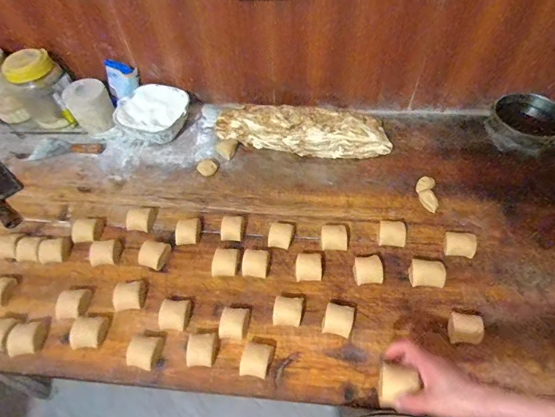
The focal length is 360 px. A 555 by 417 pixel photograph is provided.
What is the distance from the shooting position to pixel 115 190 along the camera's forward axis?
905 millimetres

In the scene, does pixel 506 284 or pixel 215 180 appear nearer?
pixel 506 284

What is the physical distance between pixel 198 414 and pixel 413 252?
931mm

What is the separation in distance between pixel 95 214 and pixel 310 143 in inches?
22.19

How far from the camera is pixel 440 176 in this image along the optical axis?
0.91m

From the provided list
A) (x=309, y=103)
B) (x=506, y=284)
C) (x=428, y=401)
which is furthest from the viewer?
(x=309, y=103)

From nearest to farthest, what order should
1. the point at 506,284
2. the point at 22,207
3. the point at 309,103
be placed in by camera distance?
the point at 506,284 < the point at 22,207 < the point at 309,103

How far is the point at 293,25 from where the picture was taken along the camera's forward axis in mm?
902

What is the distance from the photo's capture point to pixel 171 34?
932 mm

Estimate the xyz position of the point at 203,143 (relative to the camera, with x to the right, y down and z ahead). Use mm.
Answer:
(-207, -182, 1007)

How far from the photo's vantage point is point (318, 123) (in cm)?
93.3

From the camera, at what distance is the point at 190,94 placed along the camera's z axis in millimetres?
1058

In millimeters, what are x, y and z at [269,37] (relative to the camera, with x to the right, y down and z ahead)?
(-20, -444, 934)

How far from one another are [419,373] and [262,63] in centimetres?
83.2

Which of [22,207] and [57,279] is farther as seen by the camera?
[22,207]

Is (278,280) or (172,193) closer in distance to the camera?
(278,280)

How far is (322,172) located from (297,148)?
3.97 inches

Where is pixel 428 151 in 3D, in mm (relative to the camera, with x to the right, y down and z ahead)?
(404, -153, 958)

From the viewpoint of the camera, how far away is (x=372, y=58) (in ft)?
3.18

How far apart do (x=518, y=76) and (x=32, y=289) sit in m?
1.25

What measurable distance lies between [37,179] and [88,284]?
0.36 meters

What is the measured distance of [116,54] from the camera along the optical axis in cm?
96.9

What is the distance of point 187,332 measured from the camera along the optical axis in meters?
0.70
